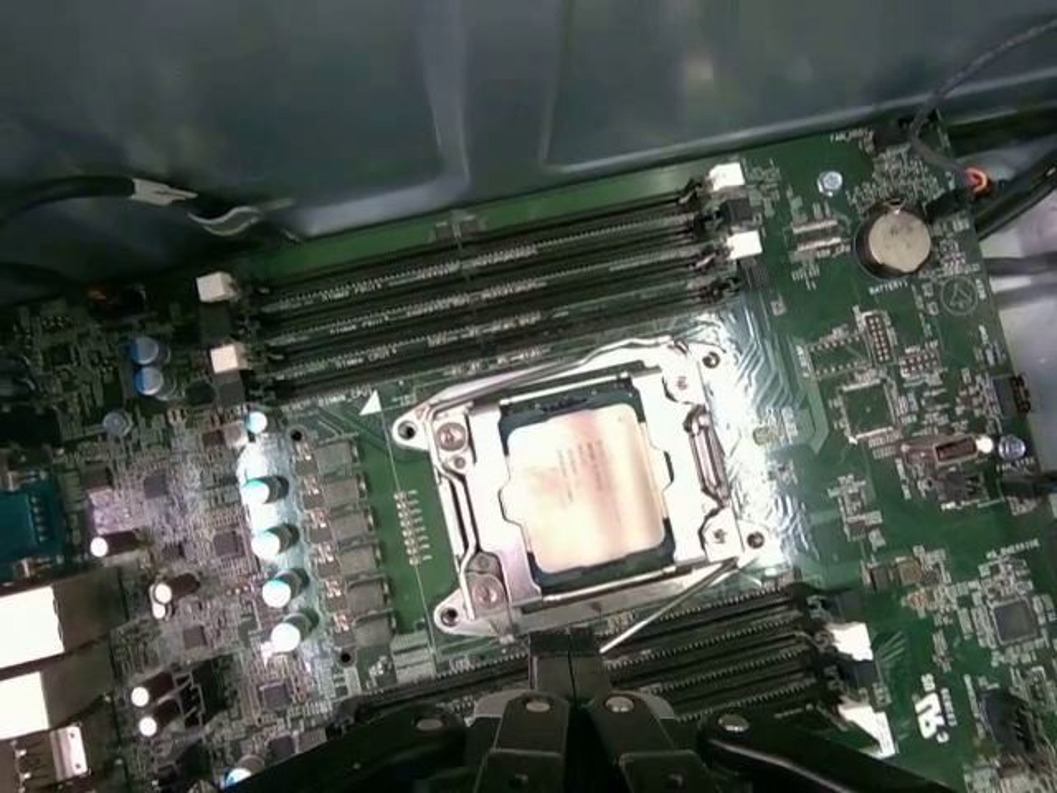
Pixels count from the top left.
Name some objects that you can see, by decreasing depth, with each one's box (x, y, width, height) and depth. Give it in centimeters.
cylindrical capacitor: [998, 434, 31, 29], 20.2 cm
black memory slot: [269, 256, 430, 109], 19.7 cm
black memory slot: [261, 231, 436, 109], 19.3 cm
green motherboard: [2, 127, 1055, 664], 19.2 cm
cylindrical capacitor: [101, 410, 33, 29], 18.8 cm
metal CPU socket bracket: [393, 337, 377, 299], 18.7 cm
cylindrical capacitor: [244, 410, 30, 24], 18.4 cm
cylindrical capacitor: [225, 755, 41, 33], 18.4 cm
cylindrical capacitor: [129, 335, 39, 32], 18.4 cm
cylindrical capacitor: [134, 367, 43, 33], 18.3 cm
cylindrical capacitor: [241, 476, 48, 30], 18.3 cm
cylindrical capacitor: [251, 524, 46, 38], 18.2 cm
cylindrical capacitor: [261, 570, 46, 40], 18.1 cm
cylindrical capacitor: [271, 611, 46, 42], 18.1 cm
cylindrical capacitor: [129, 671, 46, 36], 17.7 cm
cylindrical capacitor: [137, 699, 45, 39], 17.7 cm
cylindrical capacitor: [150, 573, 50, 33], 17.6 cm
cylindrical capacitor: [89, 530, 53, 28], 17.6 cm
black cable: [908, 17, 149, 170], 17.3 cm

